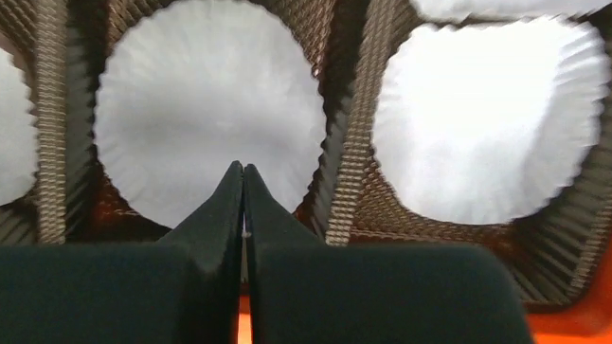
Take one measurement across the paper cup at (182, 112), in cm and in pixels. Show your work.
True span ≈ 9.9 cm
Endpoints: (95, 124), (318, 94)
Span in the image = √((318 − 95)² + (124 − 94)²) = 225 px
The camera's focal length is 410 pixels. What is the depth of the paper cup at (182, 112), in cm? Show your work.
Distance = focal length × true span ÷ span in the image = 410 × 9.9 ÷ 225 = 18.0 cm
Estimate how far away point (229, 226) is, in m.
0.09
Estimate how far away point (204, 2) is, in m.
0.17
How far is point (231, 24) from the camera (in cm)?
17.1
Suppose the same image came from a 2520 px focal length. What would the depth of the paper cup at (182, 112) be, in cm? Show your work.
Distance = focal length × true span ÷ span in the image = 2520 × 9.9 ÷ 225 = 110.9 cm
